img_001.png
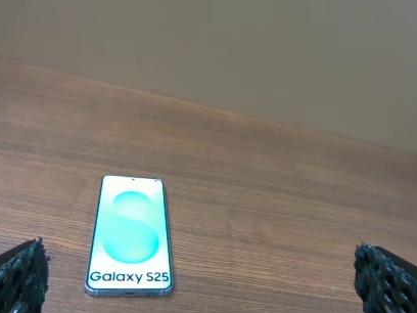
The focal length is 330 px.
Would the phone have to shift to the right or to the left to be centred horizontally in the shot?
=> right
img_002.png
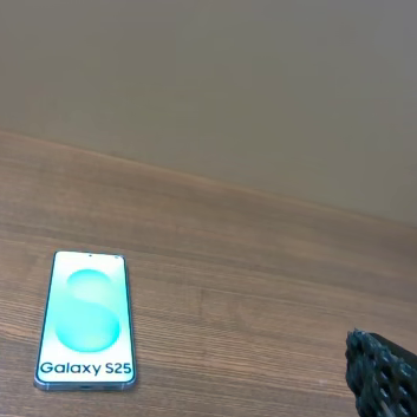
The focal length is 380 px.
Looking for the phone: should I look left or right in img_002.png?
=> left
